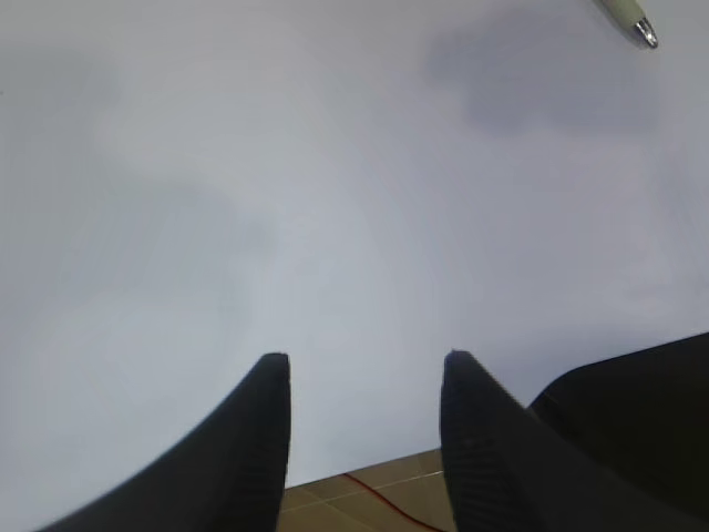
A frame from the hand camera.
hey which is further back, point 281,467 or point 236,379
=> point 236,379
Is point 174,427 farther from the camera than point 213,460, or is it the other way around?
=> point 174,427
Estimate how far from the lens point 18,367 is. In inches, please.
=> 13.3 in
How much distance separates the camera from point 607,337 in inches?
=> 11.8 in
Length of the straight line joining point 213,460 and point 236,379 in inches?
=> 10.1 in
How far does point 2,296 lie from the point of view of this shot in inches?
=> 13.2 in
